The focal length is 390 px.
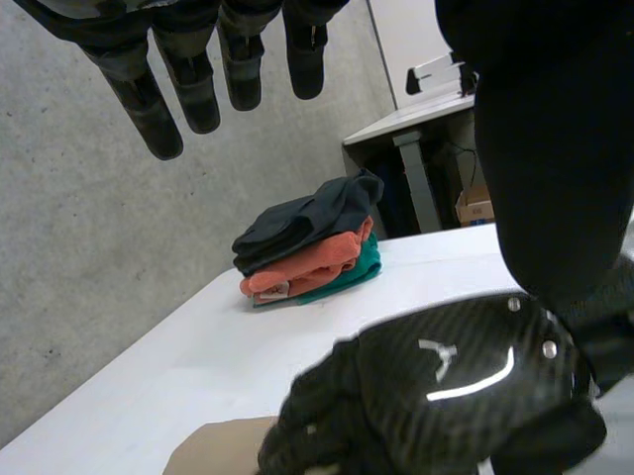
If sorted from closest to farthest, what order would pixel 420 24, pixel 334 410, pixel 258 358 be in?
pixel 334 410 → pixel 258 358 → pixel 420 24

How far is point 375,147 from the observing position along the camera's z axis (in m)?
1.94

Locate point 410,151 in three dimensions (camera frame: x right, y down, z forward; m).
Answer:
(0.409, -0.394, 1.718)

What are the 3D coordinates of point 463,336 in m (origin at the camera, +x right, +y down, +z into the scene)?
(0.067, 0.045, 0.180)

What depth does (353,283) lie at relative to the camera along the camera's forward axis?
64.4 cm

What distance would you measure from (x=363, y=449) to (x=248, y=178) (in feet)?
3.42

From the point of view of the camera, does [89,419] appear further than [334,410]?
Yes

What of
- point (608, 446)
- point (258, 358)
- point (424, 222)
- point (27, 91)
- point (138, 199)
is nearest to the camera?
point (608, 446)

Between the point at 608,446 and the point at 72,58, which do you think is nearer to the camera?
the point at 608,446

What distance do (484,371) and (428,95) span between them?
91.83 inches

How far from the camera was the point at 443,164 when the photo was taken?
6.494 feet

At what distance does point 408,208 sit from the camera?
1.99 meters

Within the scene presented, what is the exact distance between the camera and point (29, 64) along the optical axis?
2.169 ft

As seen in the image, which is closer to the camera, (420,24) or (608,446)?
(608,446)

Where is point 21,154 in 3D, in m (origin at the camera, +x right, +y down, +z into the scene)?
(-0.484, -0.141, 0.629)

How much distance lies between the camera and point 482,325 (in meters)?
0.18

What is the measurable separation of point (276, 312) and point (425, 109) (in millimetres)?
1512

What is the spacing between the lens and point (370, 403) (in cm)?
17.3

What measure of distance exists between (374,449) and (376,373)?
0.03 meters

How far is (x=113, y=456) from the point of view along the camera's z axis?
43.9cm

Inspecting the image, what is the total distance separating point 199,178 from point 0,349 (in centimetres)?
54.2

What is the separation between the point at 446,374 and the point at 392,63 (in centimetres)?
249.6

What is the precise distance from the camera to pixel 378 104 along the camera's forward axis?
93.92 inches
